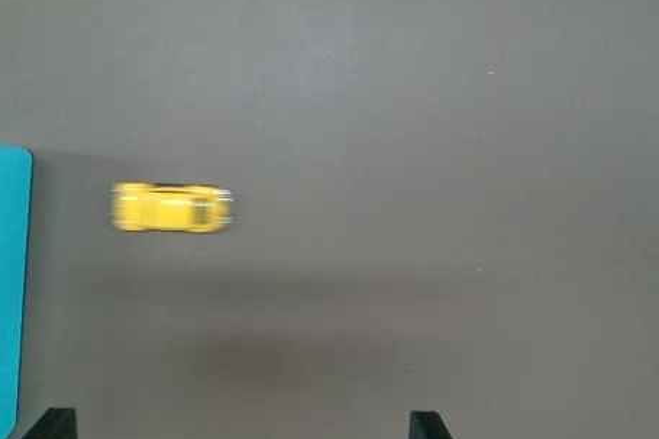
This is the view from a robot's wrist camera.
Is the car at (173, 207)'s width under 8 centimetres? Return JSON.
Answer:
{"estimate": true}
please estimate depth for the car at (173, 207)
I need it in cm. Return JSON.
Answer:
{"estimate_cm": 54}
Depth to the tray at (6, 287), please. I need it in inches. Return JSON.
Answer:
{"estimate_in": 20}
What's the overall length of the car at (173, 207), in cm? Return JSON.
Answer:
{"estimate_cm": 12}
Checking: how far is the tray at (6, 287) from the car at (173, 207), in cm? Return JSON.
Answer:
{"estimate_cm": 17}
